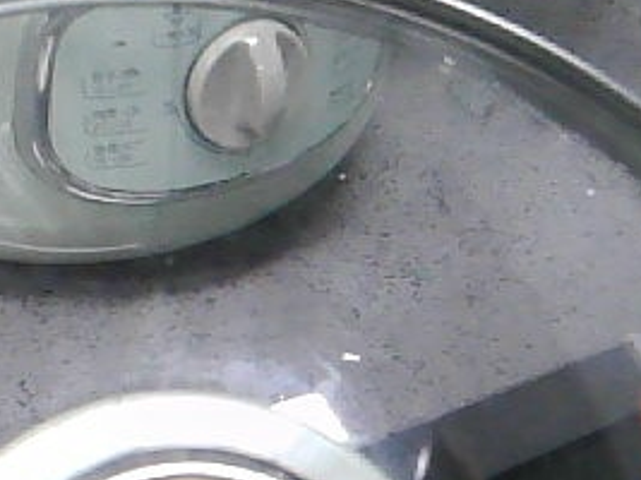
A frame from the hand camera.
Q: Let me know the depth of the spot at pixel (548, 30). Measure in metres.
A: The depth is 0.555 metres.
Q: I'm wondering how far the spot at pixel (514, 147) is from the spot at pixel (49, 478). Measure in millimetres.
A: About 385 millimetres, straight-line.
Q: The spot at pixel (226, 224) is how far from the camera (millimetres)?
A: I'd say 384 millimetres.
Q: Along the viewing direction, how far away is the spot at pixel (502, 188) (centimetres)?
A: About 46.1 centimetres.
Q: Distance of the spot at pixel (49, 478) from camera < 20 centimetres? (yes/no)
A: yes
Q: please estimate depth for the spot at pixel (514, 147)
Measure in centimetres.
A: Roughly 48.3 centimetres from the viewpoint.
